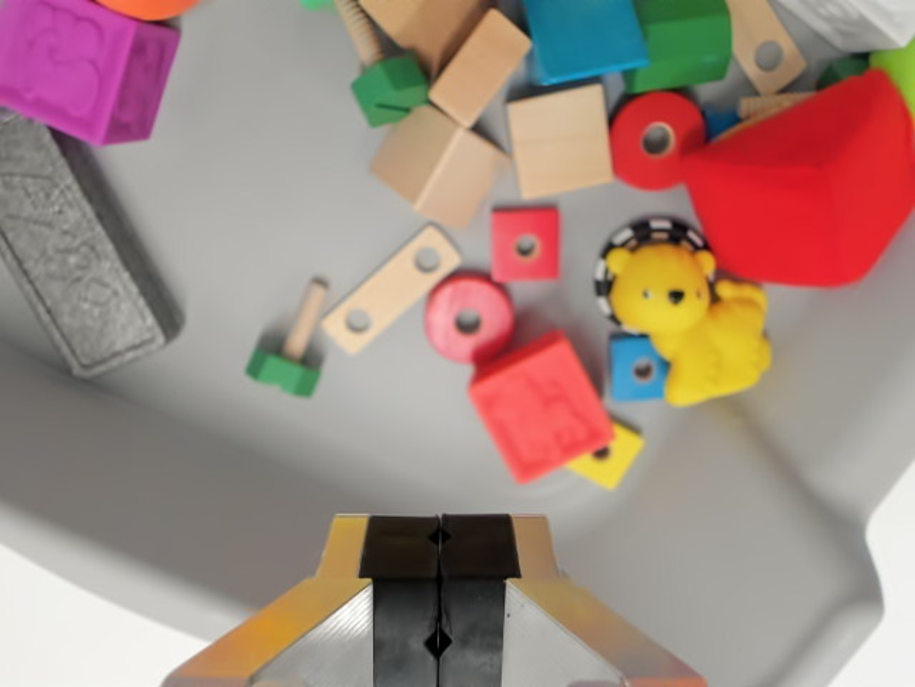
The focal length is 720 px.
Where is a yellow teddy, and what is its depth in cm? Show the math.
Position in the image: (712, 342)
Edge pixels: (682, 247), (698, 402)
Size in pixels = sqrt((698 - 682)^2 + (402 - 247)^2) = 156 px
True size ≈ 7.7 cm
Depth = focal length * true size / size in pixels = 720 * 7.7 / 156 = 35.5 cm
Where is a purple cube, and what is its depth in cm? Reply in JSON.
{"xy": [83, 67], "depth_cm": 30.4}
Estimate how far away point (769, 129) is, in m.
0.319
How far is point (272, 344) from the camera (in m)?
0.394
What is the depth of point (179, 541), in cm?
32.7
